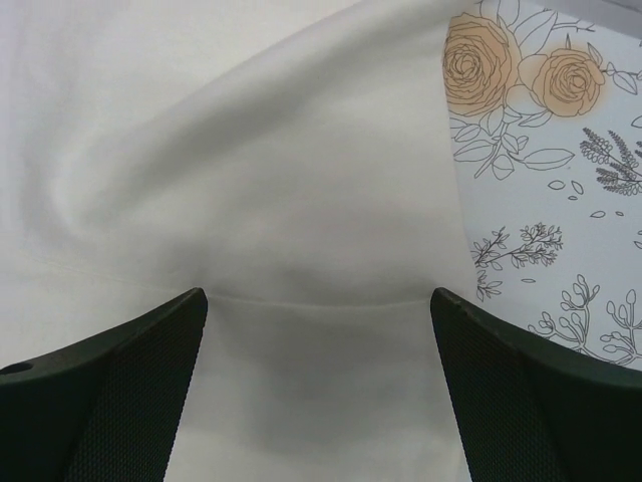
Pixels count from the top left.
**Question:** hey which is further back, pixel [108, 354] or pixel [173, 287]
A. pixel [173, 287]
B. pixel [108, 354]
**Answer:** A

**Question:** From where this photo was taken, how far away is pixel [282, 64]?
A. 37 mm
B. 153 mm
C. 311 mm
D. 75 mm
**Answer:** B

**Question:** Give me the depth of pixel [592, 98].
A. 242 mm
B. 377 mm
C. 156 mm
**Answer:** C

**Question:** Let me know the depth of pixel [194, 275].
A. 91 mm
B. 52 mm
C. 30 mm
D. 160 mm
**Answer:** D

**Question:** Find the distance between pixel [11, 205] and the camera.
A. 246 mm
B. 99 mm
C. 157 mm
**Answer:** C

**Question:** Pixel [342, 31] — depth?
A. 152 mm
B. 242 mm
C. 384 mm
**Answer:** A

